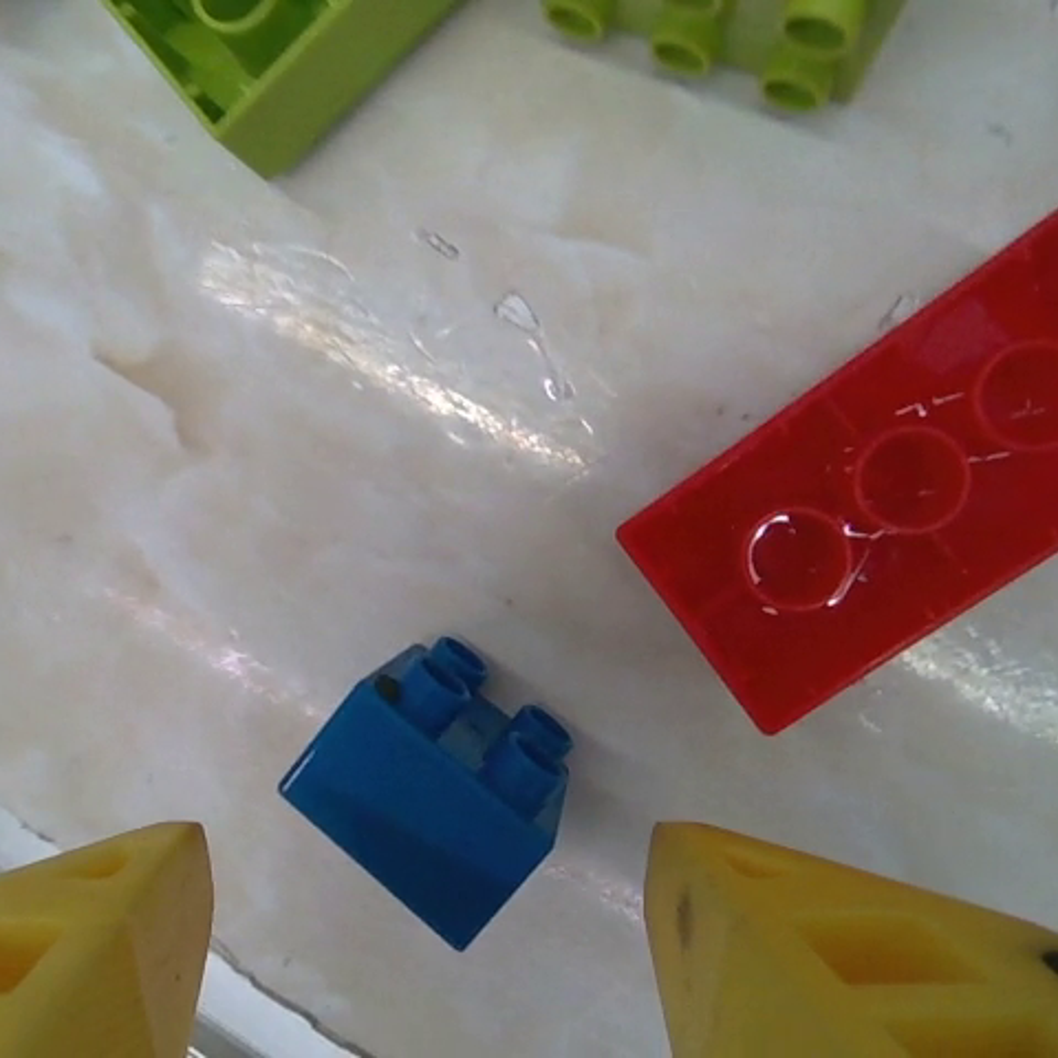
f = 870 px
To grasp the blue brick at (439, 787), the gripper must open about 3.1 cm.
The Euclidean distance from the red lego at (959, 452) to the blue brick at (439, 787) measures 7.3 cm.
